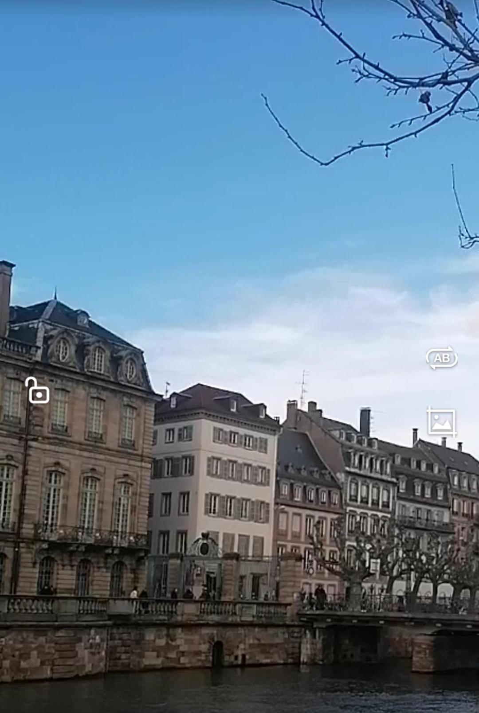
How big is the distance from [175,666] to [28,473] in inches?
406

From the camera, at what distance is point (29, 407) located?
45.0 meters

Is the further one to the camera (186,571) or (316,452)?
(316,452)

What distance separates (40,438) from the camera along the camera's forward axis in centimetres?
4497

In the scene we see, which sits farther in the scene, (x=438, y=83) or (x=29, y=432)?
(x=29, y=432)

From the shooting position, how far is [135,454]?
49594mm

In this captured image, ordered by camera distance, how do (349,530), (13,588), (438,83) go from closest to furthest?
(438,83), (13,588), (349,530)

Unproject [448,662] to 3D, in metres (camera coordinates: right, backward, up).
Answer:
(9.09, -47.16, -13.35)

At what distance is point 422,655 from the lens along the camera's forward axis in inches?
1763

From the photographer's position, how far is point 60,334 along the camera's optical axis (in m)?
46.1

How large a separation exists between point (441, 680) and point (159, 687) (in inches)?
517

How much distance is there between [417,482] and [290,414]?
34.0ft

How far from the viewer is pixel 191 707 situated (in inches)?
1121

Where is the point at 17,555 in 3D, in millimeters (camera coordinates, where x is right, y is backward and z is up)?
(-8856, -43281, -7978)

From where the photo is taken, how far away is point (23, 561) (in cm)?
4341

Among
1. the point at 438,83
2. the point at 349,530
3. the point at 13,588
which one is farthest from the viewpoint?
the point at 349,530

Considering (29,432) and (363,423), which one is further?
(363,423)

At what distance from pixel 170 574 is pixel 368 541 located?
1055 centimetres

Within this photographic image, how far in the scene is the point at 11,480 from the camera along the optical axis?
4384cm

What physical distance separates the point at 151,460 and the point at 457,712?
23.1 meters

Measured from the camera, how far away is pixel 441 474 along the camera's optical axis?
76.5 meters

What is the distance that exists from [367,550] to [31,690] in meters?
29.0

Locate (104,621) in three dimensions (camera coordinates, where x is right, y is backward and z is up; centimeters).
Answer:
(-448, -3600, -880)
